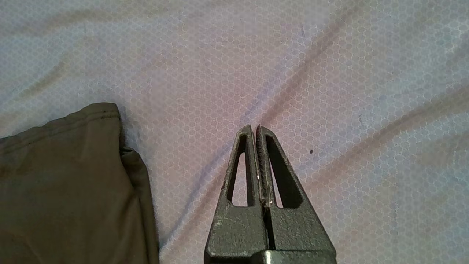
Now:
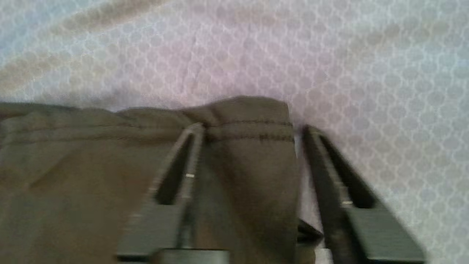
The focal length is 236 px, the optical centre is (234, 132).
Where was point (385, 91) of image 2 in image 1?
[155, 87]
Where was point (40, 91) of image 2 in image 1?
[13, 129]
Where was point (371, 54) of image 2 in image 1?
[146, 74]
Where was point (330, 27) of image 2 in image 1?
[128, 68]
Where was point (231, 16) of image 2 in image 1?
[90, 73]
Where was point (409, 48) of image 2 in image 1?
[158, 68]
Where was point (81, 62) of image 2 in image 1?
[31, 110]
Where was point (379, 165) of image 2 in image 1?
[162, 117]
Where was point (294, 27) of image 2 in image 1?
[115, 71]
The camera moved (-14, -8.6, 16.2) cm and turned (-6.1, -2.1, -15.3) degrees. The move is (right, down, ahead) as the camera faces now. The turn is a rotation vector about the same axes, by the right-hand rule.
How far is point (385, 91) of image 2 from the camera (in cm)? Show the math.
In image 1: (155, 87)
Lens distortion: small
With the camera's turn undone = (155, 87) rotated by (6.1, 2.1, 15.3) degrees = (180, 42)
Shift in x = 180 − 385 = -205 px
Pixels from centre = 180 − 234 = -54 px
Depth = (focal length × move right − pixels from centre × move ahead) / shift = (236 × (-14) − (-54) × 16.2) / (-205) = (-3304 − (-874.8)) / (-205) = -2429.2 / (-205) = 11.8 cm
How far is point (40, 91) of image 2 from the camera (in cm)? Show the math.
In image 1: (13, 129)
Lens distortion: small
With the camera's turn undone = (13, 129) rotated by (6.1, 2.1, 15.3) degrees = (36, 48)
Shift in y = 48 − 91 = -43 px
Pixels from centre = 48 − 132 = -84 px
Depth = (focal length × move down − pixels from centre × move ahead) / shift = (236 × (-8.6) − (-84) × 16.2) / (-43) = (-2029.6 − (-1360.8)) / (-43) = -668.8 / (-43) = 15.6 cm
